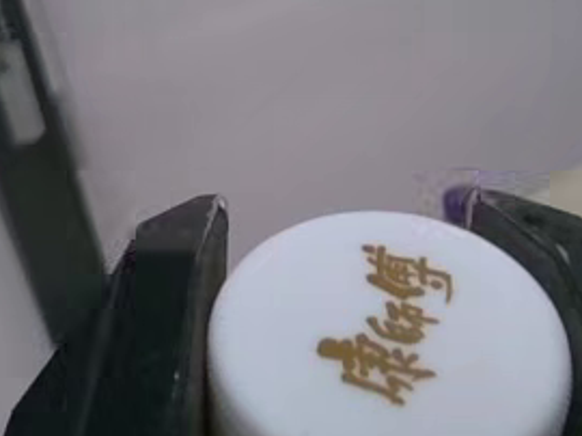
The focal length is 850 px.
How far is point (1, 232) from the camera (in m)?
0.631
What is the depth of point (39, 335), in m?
0.665
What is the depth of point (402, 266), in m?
0.079
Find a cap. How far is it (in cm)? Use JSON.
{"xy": [391, 357], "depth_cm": 7.0}
